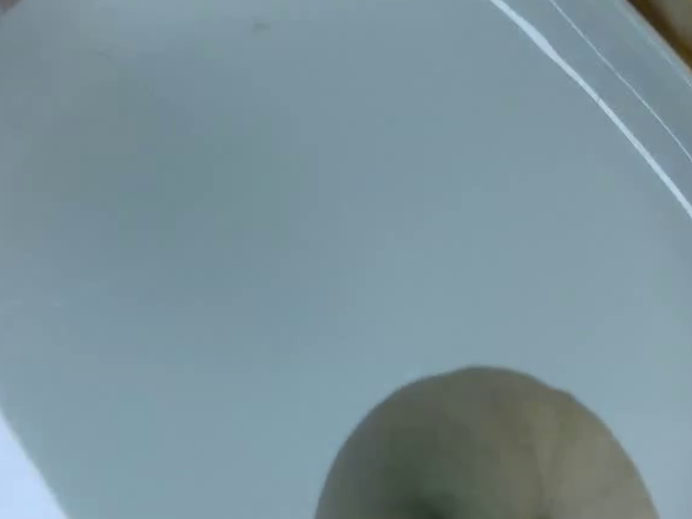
1. What is the true 3D distance from the point at (173, 105) to the point at (223, 504) in millimetres?
104 mm
2. What is the true 3D distance from the point at (62, 17) to the point at (383, 232) in millimetres?
105 mm
3. What is the true 3D distance from the point at (467, 326) to the point at (537, 512) in millimetres?
144 mm
4. Determine whether the point at (537, 512) or the point at (173, 105) is closer to the camera.
the point at (537, 512)
